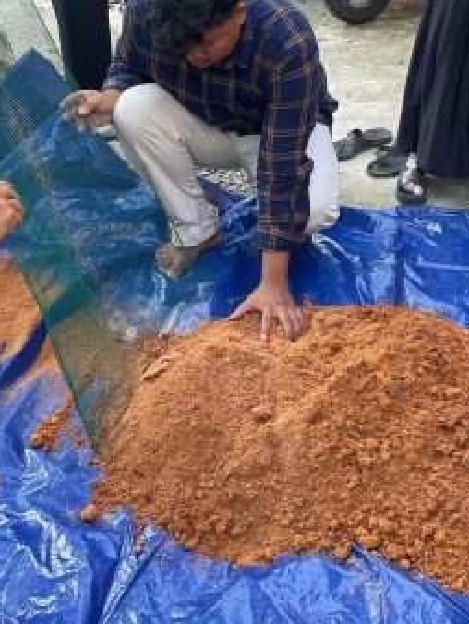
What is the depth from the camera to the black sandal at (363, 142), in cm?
314.5
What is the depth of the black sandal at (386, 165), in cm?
296.3
